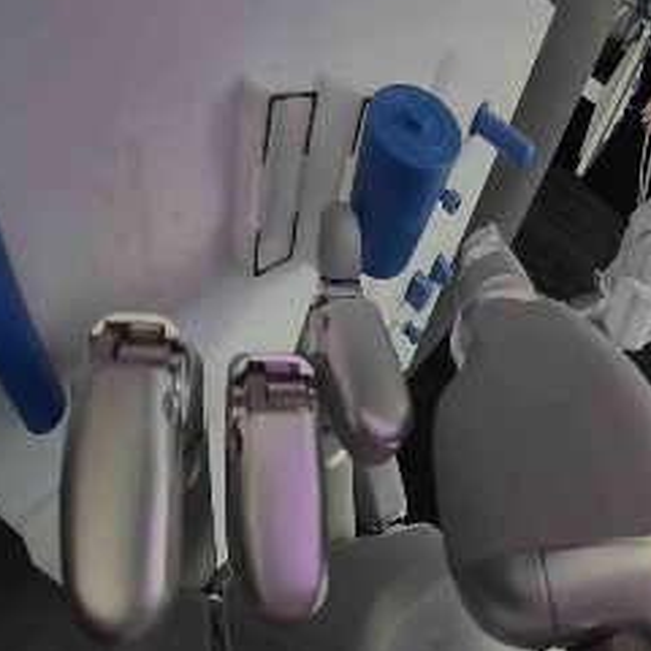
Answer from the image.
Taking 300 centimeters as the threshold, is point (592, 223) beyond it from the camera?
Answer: no
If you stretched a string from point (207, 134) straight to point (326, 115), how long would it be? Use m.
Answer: roughly 0.039 meters
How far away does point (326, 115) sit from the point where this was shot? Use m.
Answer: roughly 0.116 meters
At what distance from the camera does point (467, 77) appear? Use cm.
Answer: roughly 18.6 centimeters
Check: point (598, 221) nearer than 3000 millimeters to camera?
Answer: yes
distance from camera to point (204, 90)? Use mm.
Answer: roughly 94 millimeters
